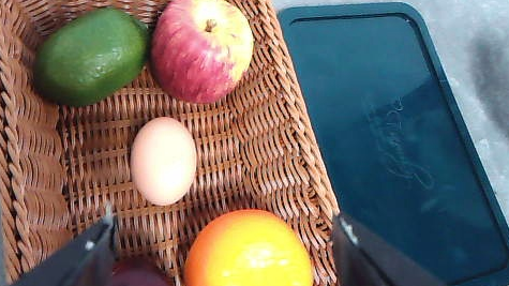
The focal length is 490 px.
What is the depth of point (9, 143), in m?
0.274
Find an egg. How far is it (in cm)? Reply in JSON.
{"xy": [164, 148], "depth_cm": 31.4}
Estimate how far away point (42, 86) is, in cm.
31.3
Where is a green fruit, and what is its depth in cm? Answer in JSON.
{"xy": [98, 54], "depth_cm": 31.0}
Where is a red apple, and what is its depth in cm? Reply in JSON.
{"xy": [201, 44], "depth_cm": 31.6}
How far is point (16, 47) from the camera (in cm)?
31.4
